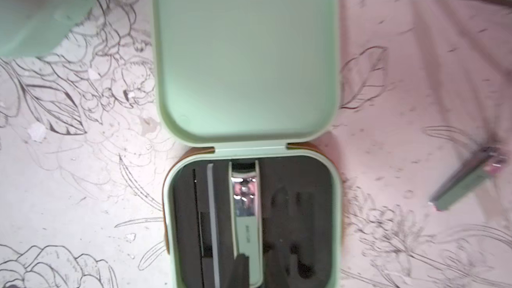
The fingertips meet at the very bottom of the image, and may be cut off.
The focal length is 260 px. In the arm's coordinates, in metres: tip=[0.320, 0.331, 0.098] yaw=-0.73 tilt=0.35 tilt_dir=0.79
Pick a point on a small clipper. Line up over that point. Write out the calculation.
Small clipper: at (245, 172)
Where the gripper would land: (257, 197)
Offset right in the image: about -0.008 m
Offset up in the image: about 0.013 m
Image right, in the arm's axes = (cos(yaw), sin(yaw)) = (cos(-0.73), sin(-0.73)) = (0.745, -0.667)
Image up, in the arm's axes = (-sin(yaw), cos(yaw)) = (0.667, 0.745)
Move = offset right * image right + offset up * image up = -0.008 * (0.745, -0.667) + 0.013 * (0.667, 0.745) = (0.003, 0.015) m
Target = tip + move = (0.320, 0.331) + (0.003, 0.015) = (0.323, 0.346) m
Length of the move = sqrt(0.003^2 + 0.015^2) = 0.015 m
Already lined up (within 0.02 m)? 0.015 < 0.02, so yes
